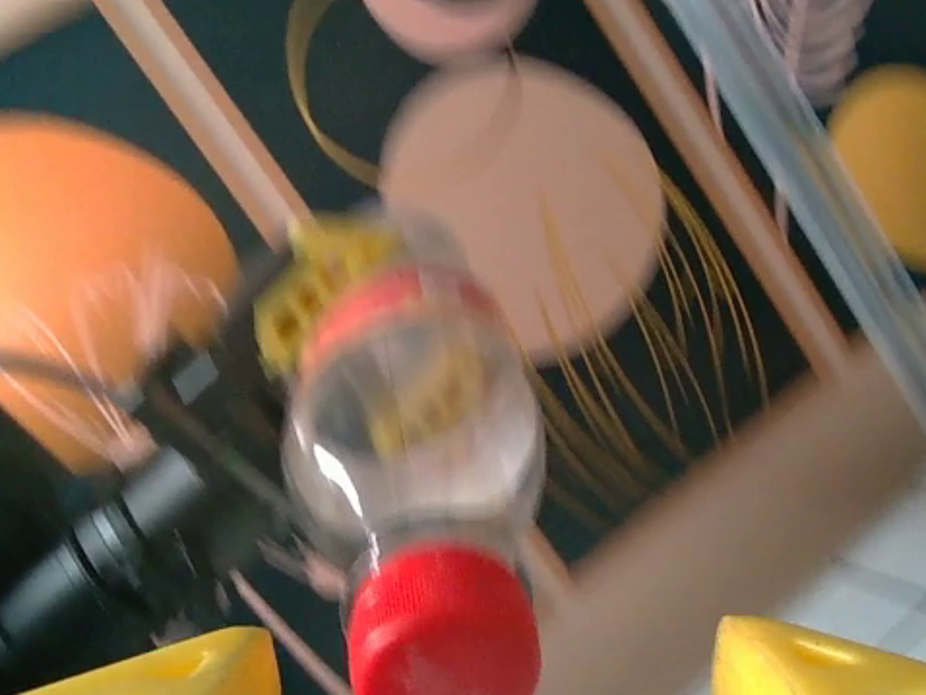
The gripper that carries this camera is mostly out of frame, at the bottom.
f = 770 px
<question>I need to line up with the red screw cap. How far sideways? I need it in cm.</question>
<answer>left: 0.7</answer>
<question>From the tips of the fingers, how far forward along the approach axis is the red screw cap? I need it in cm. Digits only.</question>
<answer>1.5</answer>
